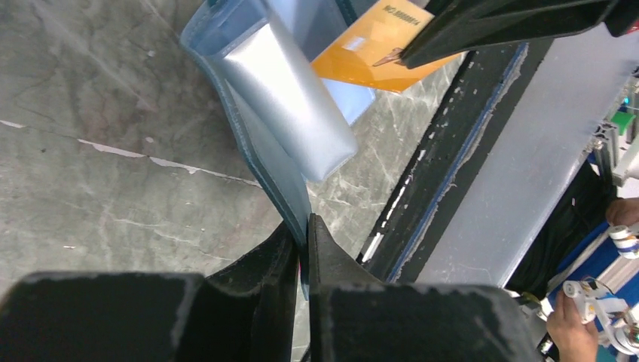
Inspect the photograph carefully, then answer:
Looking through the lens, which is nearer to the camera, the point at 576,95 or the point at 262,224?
the point at 262,224

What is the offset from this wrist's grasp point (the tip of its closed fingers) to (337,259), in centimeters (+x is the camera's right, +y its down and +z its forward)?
(1.1, 0.4, -5.8)

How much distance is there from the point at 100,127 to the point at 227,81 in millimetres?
58

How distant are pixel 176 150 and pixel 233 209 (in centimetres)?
4.9

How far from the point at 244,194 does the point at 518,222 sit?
0.519 m

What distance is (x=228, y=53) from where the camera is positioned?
11.1cm

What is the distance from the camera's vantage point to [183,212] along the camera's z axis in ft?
0.554

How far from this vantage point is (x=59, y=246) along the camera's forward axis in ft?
0.459

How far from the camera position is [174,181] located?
15.9 centimetres

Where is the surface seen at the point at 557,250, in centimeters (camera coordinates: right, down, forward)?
(66.6, 18.8, 89.6)

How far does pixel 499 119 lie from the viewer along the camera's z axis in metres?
0.328

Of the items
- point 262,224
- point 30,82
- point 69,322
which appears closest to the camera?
point 69,322

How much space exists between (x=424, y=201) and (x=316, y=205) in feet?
0.445

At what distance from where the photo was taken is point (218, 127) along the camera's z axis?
6.32 inches

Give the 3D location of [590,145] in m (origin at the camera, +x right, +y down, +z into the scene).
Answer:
(0.527, -0.072, 0.623)

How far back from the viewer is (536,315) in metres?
0.877

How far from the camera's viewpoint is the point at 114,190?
0.472 ft

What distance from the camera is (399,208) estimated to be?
297mm

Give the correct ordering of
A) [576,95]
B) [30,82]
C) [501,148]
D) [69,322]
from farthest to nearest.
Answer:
[576,95], [501,148], [30,82], [69,322]

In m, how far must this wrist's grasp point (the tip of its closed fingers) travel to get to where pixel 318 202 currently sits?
0.079

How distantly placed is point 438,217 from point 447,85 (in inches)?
5.62

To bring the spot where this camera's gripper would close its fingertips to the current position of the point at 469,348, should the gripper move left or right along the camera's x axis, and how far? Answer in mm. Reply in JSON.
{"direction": "right", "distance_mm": 20}

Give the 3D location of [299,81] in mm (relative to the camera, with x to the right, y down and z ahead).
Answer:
(-8, -40, 129)

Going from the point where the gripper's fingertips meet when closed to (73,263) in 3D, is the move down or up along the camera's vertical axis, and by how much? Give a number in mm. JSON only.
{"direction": "down", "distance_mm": 19}

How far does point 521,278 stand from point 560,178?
1.377 ft

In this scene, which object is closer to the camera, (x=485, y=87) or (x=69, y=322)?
(x=69, y=322)

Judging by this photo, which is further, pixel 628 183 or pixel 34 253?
pixel 628 183
